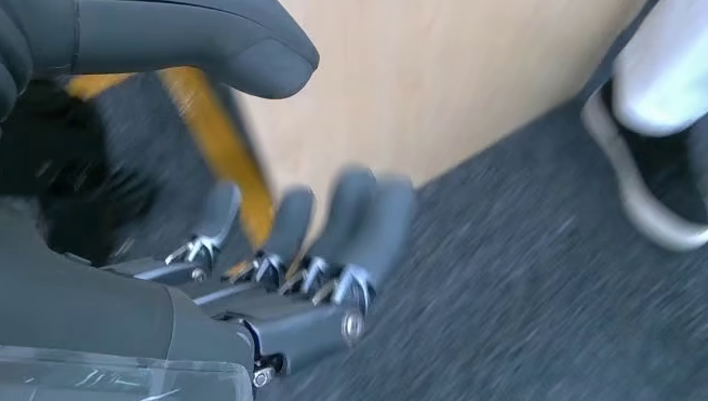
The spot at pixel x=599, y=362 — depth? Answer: About 71.7 cm
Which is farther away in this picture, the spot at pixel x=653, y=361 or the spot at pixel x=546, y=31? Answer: The spot at pixel x=653, y=361
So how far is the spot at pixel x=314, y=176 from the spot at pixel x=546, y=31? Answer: About 35.6 cm
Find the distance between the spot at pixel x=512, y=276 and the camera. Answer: About 77.7 cm
